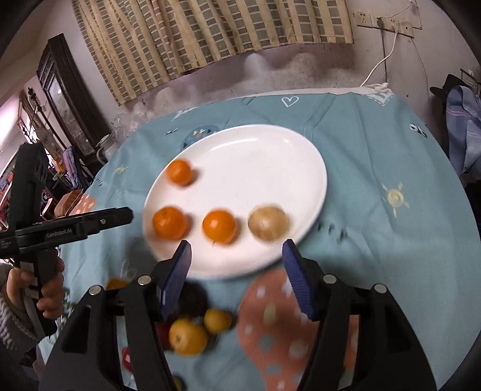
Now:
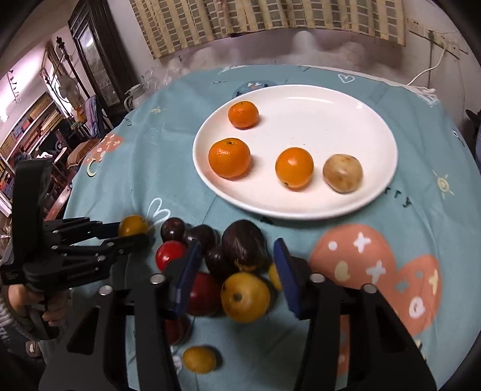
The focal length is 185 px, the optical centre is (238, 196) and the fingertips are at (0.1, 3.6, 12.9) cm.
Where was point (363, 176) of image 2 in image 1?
[290, 219]
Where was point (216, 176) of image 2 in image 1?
[161, 241]
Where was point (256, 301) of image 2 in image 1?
[191, 341]
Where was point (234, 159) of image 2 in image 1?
[171, 226]
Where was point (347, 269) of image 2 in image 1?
[275, 312]
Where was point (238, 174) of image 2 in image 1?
[179, 236]
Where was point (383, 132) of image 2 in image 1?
[312, 164]
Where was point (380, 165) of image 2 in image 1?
[308, 203]
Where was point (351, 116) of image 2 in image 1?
[280, 152]
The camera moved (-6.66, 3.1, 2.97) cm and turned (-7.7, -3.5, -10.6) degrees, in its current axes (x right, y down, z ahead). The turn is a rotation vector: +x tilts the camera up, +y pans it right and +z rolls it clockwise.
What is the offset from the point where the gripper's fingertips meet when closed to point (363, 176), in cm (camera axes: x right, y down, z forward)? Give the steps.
Same point in image 1: (290, 219)
Lens distortion: too large to triangulate
Depth ~ 16.0 cm
Right of the camera ~ 13.0 cm
Down from the camera ~ -2.1 cm
From the fingertips = (right, down, depth) - fingertips = (13.0, -2.1, 16.0) - (0.1, 3.6, 12.9) = (12.9, -5.7, 3.1) cm
Between the fingers? no
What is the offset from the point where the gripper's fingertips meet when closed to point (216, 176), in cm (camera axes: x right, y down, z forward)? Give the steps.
Same point in image 1: (161, 241)
Lens distortion: too large to triangulate
Depth ~ 20.0 cm
Right of the camera = (x - centre x) * depth / focal length = (216 - 238) * 20.0 / 185 = -2.4 cm
Down from the camera = (y - centre y) * depth / focal length = (176 - 196) * 20.0 / 185 = -2.2 cm
From the fingertips = (right, down, depth) - fingertips = (-2.4, -2.2, 20.0) - (0.1, 3.6, 12.9) = (-2.5, -5.8, 7.1) cm
Between the fingers? no
